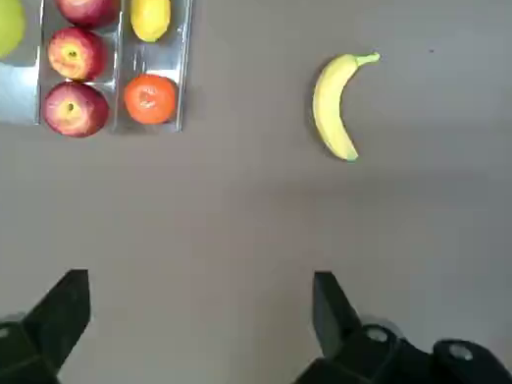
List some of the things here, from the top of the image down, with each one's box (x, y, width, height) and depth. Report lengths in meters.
red apple: [47, 27, 60, 54]; 0.477 m
yellow banana: [313, 53, 68, 108]; 0.579 m
red apple: [43, 82, 66, 55]; 0.484 m

